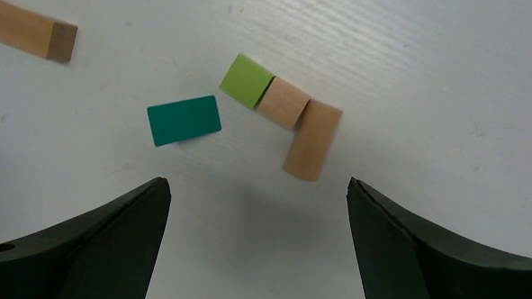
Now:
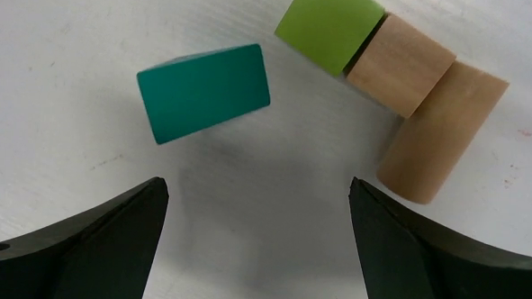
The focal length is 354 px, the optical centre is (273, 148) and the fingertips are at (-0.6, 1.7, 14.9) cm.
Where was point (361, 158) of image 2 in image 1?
[274, 160]
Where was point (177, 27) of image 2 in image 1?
[168, 87]
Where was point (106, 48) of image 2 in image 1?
[125, 98]
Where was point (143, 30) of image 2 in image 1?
[148, 88]
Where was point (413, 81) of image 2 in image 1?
[290, 110]
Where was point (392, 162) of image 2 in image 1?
[289, 159]
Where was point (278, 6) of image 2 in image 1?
[223, 74]
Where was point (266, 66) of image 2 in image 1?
[217, 106]
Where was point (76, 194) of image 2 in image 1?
[93, 195]
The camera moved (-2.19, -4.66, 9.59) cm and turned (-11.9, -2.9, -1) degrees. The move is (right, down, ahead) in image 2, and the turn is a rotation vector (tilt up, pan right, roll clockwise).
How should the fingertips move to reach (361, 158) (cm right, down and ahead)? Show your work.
In image 1: (274, 160)
Lens distortion: small
With the camera's turn undone = (274, 160) rotated by (11.9, 2.9, 1) degrees = (293, 86)
Shift in y = 86 - 158 = -72 px
Pixels from centre = 86 - 148 = -62 px
Depth = (focal length * move down - pixels from centre * move ahead) / shift = (354 * (-4.66) - (-62) * 9.59) / (-72) = (-1649.64 - (-594.58)) / (-72) = -1055.06 / (-72) = 14.7 cm
Right of the camera = (x - centre x) * depth / focal length = (361 - 273) * 14.7 / 354 = 3.7 cm
Down from the camera = (y - centre y) * depth / focal length = (158 - 148) * 14.7 / 354 = 0.4 cm
Offset = (right, down, depth) - fingertips = (3.7, 0.4, 14.7) - (-0.6, 1.7, 14.9) = (4.3, -1.3, -0.2) cm
If I closed now, would that point be between the fingertips? maybe
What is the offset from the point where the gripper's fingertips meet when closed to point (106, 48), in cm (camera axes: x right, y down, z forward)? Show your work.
In image 1: (125, 98)
Lens distortion: small
With the camera's turn undone = (125, 98) rotated by (11.9, 2.9, 1) degrees = (140, 19)
Shift in x = 140 - 106 = 34 px
Pixels from centre = 140 - 273 = -133 px
Depth = (focal length * move right - pixels from centre * move ahead) / shift = (354 * (-2.19) - (-133) * 9.59) / 34 = (-775.26 - (-1275.47)) / 34 = 500.21 / 34 = 14.7 cm
Right of the camera = (x - centre x) * depth / focal length = (106 - 273) * 14.7 / 354 = -6.9 cm
Down from the camera = (y - centre y) * depth / focal length = (48 - 148) * 14.7 / 354 = -4.2 cm
Offset = (right, down, depth) - fingertips = (-6.9, -4.2, 14.7) - (-0.6, 1.7, 14.9) = (-6.3, -5.9, -0.2) cm
If I closed now, would that point be between the fingertips? no
